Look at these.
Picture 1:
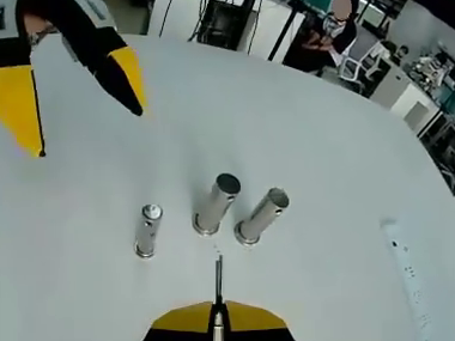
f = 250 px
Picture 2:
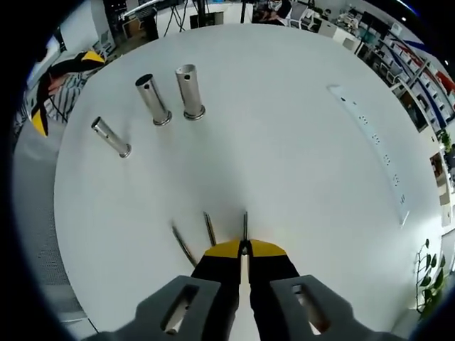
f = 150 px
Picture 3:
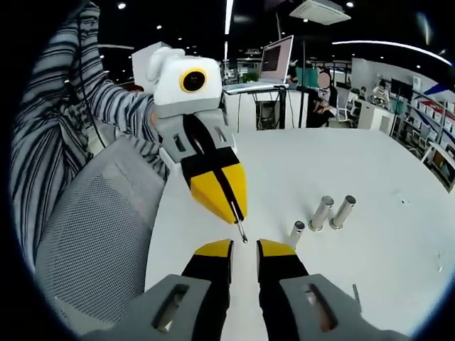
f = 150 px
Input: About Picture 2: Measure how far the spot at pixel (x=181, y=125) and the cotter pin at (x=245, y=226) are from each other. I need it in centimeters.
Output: 12.8
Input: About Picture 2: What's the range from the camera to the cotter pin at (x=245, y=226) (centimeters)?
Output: 12.6
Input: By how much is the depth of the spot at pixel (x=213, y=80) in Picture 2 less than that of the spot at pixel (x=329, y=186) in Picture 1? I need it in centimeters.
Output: 15.7
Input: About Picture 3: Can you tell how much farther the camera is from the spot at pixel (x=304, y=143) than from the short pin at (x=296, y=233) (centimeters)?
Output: 30.5
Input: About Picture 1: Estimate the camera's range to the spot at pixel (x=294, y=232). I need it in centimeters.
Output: 26.8
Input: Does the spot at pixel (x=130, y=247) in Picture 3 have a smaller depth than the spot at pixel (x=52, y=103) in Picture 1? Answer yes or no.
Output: yes
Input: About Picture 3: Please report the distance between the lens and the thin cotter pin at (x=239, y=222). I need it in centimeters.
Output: 11.7
